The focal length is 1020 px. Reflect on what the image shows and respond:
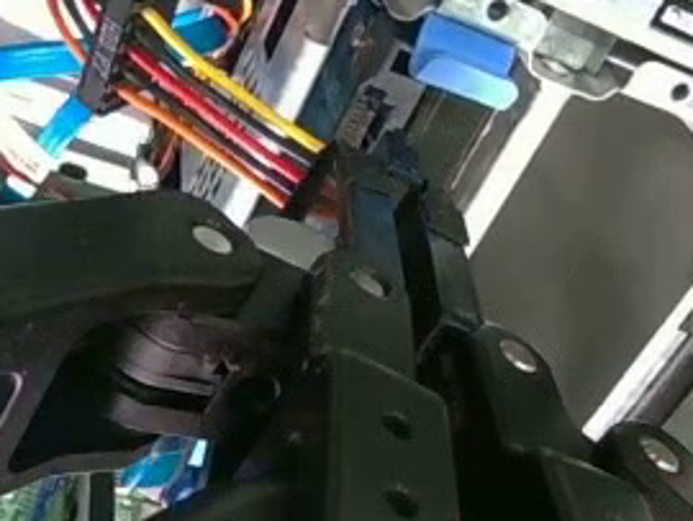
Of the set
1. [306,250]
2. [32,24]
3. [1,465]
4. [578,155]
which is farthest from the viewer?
[32,24]

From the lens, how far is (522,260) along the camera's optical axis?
11.18 inches

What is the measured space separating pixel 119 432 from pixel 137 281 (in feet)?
0.061

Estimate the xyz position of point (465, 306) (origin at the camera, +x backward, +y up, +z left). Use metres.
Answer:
(-0.136, -0.006, -0.016)

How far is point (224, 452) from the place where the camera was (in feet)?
0.366

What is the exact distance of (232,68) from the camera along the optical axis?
22.9cm

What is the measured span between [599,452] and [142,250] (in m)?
0.057

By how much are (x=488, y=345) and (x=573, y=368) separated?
0.348ft

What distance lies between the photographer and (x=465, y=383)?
4.76 inches

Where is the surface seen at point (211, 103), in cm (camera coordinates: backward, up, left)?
(-15.6, 2.4, 2.1)

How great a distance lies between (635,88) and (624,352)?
5.6 cm

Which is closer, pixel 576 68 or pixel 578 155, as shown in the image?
pixel 576 68

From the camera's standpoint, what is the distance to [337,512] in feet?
0.251

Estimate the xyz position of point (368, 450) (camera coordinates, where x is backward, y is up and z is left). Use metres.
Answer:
(-0.085, -0.016, -0.002)

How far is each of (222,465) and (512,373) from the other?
3.6 centimetres

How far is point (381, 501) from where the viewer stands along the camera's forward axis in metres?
0.080

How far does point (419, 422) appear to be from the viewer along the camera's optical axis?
9.3 cm

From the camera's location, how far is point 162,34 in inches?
6.11

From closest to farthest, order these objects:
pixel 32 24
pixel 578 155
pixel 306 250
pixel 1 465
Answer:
pixel 1 465
pixel 306 250
pixel 578 155
pixel 32 24

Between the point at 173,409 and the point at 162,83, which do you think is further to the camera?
the point at 162,83

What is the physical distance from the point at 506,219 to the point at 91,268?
21.6 cm

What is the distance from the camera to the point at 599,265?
0.243 meters
